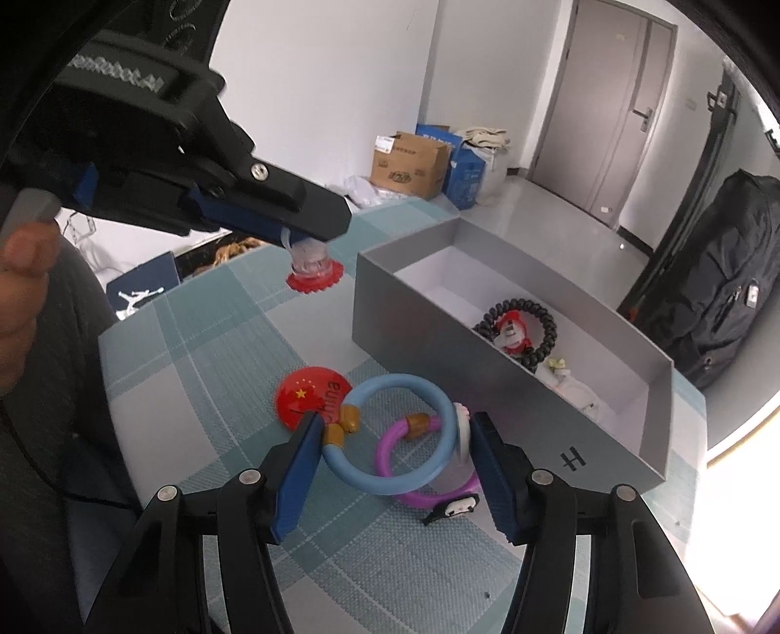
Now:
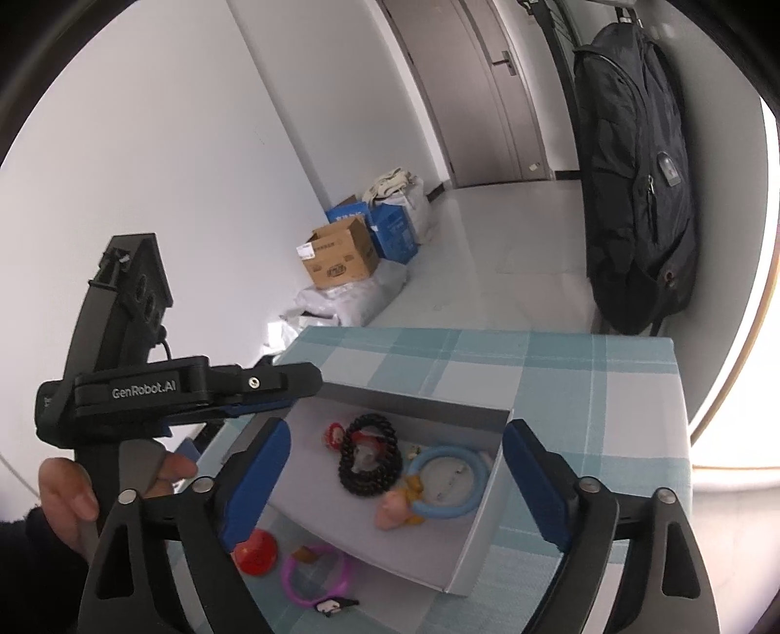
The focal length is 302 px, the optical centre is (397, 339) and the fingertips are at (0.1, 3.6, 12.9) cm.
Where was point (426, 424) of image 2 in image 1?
[585, 342]
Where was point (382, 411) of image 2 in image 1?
[549, 306]
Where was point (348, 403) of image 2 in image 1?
[506, 277]
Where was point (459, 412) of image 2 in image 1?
[625, 343]
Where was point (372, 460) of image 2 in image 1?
[521, 347]
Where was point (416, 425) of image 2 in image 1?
[576, 336]
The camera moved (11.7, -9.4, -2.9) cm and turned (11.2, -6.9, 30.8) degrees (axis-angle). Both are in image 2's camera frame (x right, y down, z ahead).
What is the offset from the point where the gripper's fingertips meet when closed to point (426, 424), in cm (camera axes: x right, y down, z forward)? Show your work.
Same point in image 1: (585, 342)
Lens distortion: too large to triangulate
Depth: about 18.9 cm
Right of the camera: about 1.9 cm
Down from the camera: about 5.5 cm
From the fingertips = (right, down, depth) - fingertips = (1.9, 5.5, 18.9) - (0.1, 3.6, 12.9) = (1.8, 1.9, 6.0) cm
Is that point where the fingertips would close? no
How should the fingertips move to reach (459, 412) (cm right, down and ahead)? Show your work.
Same point in image 1: (625, 343)
Lens distortion: too large to triangulate
Depth: about 16.4 cm
Right of the camera: about 3.5 cm
Down from the camera: about 4.1 cm
From the fingertips = (right, down, depth) - fingertips = (3.5, 4.1, 16.4) - (0.1, 3.6, 12.9) = (3.4, 0.5, 3.5) cm
Is that point where the fingertips would close? no
